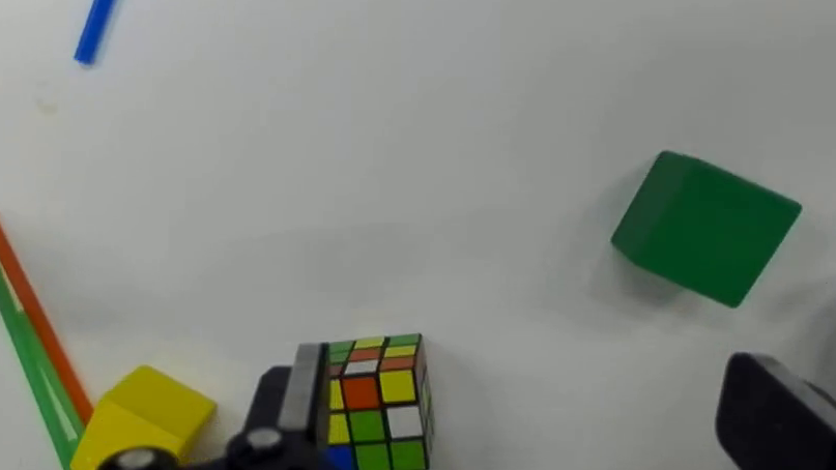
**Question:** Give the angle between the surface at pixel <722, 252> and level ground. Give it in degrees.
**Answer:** 5

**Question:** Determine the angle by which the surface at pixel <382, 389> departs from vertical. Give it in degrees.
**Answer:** 89

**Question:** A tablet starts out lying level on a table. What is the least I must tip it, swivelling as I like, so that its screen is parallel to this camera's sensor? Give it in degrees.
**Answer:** 10

